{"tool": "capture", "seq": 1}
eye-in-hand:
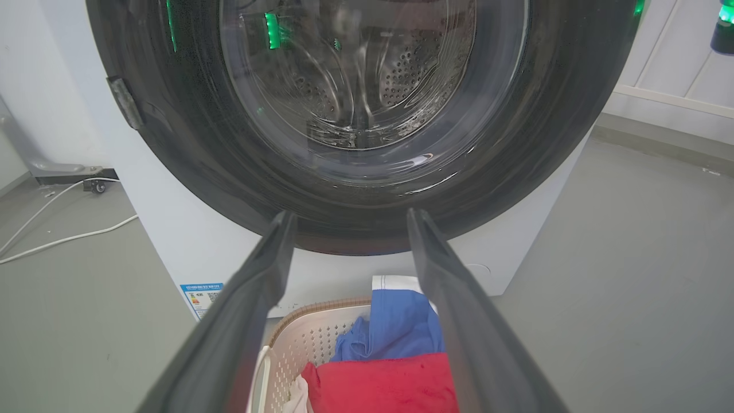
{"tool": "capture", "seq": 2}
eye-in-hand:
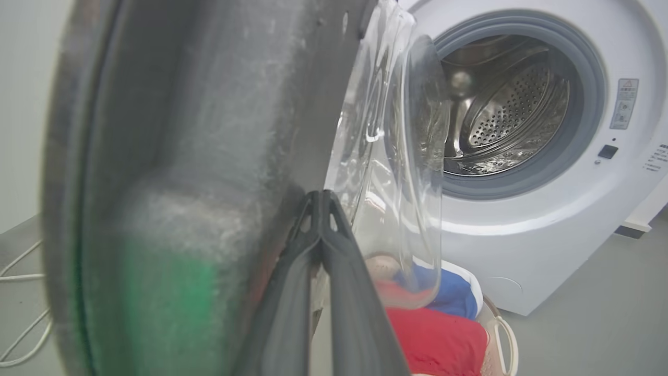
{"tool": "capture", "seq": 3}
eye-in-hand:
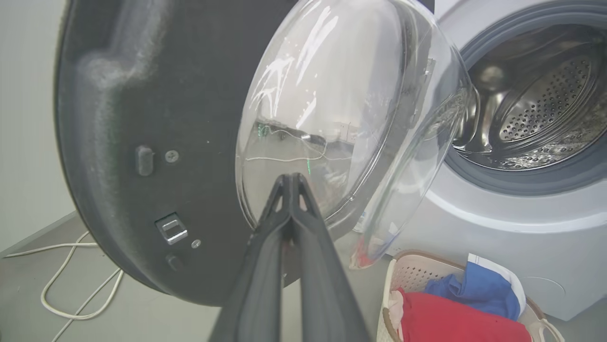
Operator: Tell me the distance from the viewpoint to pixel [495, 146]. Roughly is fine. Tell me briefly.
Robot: The depth at pixel [495, 146] is 76 centimeters.
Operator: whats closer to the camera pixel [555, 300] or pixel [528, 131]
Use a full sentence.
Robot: Looking at pixel [555, 300] and pixel [528, 131], what sits nearer the lens is pixel [555, 300].
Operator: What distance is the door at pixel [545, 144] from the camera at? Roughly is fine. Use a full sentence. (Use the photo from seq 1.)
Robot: Seen from the camera, the door at pixel [545, 144] lies at a depth of 32 centimeters.
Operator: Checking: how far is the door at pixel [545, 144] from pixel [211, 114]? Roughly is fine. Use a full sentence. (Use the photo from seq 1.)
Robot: From the door at pixel [545, 144] to pixel [211, 114] it is 37 centimeters.
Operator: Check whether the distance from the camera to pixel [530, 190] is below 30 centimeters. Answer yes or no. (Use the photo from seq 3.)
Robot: no
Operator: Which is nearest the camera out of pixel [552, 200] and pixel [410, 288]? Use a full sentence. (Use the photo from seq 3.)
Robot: Between pixel [410, 288] and pixel [552, 200], the nearer to the camera turns out to be pixel [552, 200].
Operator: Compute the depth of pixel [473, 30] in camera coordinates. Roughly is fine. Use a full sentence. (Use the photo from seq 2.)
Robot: Relative to the camera, pixel [473, 30] sits at a depth of 40 centimeters.
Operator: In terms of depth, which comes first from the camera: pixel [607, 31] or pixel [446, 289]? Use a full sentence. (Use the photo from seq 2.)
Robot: Of pixel [446, 289] and pixel [607, 31], the one nearer the lens is pixel [607, 31].
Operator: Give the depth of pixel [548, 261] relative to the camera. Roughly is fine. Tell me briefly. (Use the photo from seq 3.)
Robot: The range from the camera to pixel [548, 261] is 47 centimeters.
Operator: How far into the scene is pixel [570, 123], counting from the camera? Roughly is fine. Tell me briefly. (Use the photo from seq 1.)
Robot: Looking through the camera, pixel [570, 123] is about 30 centimeters away.
